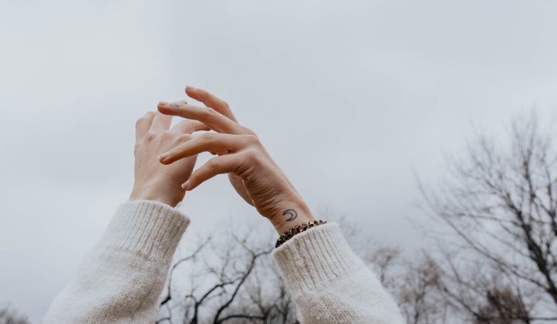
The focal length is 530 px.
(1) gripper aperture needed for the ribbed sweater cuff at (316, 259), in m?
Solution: 0.072
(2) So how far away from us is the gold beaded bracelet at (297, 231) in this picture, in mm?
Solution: 532
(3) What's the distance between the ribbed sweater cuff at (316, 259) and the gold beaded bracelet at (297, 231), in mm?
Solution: 36
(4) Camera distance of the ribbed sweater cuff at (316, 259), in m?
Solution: 0.513
